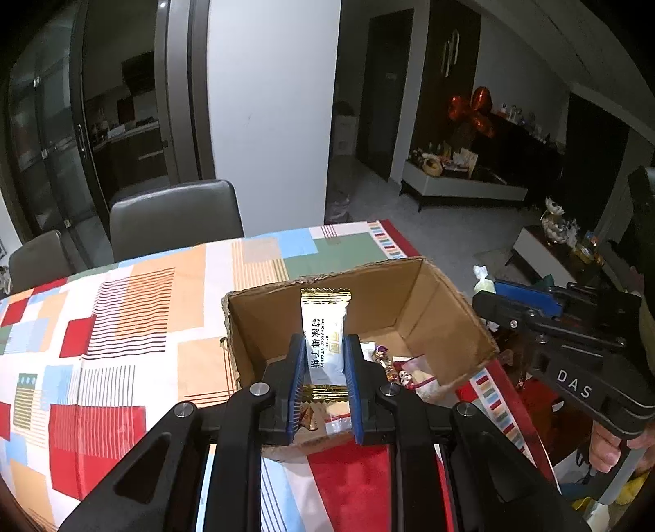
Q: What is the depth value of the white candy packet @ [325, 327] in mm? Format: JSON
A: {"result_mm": 121}
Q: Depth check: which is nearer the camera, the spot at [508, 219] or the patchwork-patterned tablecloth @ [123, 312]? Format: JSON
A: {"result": "patchwork-patterned tablecloth @ [123, 312]"}
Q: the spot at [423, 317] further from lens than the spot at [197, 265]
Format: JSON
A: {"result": false}
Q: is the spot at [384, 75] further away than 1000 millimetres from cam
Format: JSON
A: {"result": true}
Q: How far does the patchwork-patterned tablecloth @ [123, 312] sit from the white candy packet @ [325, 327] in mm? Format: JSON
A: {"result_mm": 463}
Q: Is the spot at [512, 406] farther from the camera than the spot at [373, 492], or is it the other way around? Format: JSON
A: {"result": "spot at [512, 406]"}
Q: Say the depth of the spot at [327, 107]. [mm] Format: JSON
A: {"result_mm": 1033}
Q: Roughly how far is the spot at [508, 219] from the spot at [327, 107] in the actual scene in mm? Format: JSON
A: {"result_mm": 2644}
